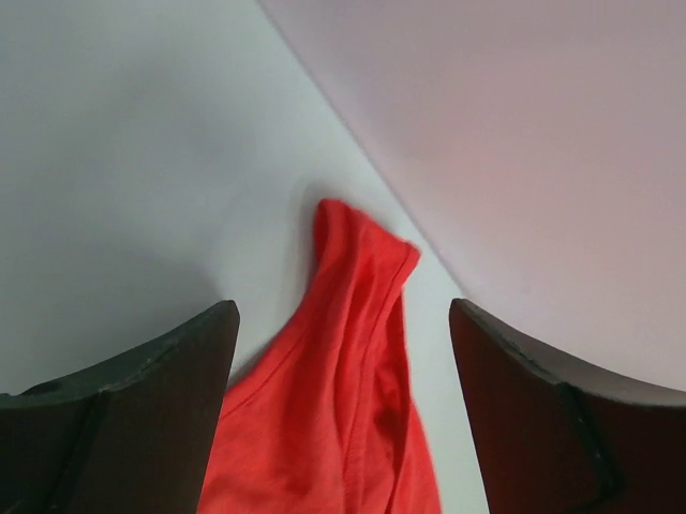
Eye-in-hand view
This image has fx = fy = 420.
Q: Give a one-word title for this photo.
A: Cloth
Q: Please determine how far apart the spot at 536,139 and the spot at pixel 449,131 are. Reply in plain English.
A: About 3.4 cm.
Q: How far away does the spot at 536,139 sit from the point where this was shot? Reply in plain English.
A: That's 15.9 cm.
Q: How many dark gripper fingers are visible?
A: Two dark gripper fingers are visible.
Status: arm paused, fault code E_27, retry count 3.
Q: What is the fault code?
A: The fault code is E_27.
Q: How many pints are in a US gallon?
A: There are eight US pints in a US gallon.
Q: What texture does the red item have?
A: It is plain red with soft folds and creases.
